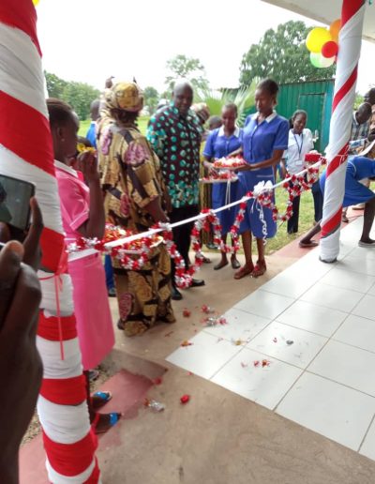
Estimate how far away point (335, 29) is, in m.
3.982
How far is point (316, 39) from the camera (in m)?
4.055
